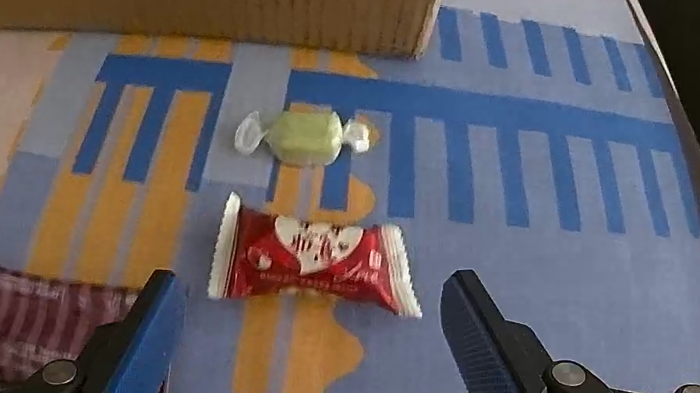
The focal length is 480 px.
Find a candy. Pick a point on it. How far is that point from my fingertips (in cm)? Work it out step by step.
Where the fingertips would meet: at (317, 280), depth: about 12.9 cm
Candy: at (299, 136), depth: about 17.3 cm
Ahead = object depth - fingertip depth = 17.3 - 12.9 = 4.4 cm
Right of the fingertips: about -0.6 cm
Down from the fingertips: about -4.1 cm
Total distance = sqrt(ahead^2 + right^2 + down^2) = sqrt(4.4^2 + (-0.6)^2 + (-4.1)^2) = 6.0 cm
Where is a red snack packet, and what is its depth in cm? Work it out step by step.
Position in the image: (265, 252)
Edge pixels: (216, 245), (407, 263)
Size in pixels = sqrt((407 - 216)^2 + (263 - 245)^2) = 192 px
Actual size: about 6.0 cm
Distance = focal length * actual size / size in pixels = 480 * 6.0 / 192 = 15.0 cm
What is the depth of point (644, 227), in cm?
16.5
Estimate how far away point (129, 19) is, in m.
0.201
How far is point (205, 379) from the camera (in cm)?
13.5
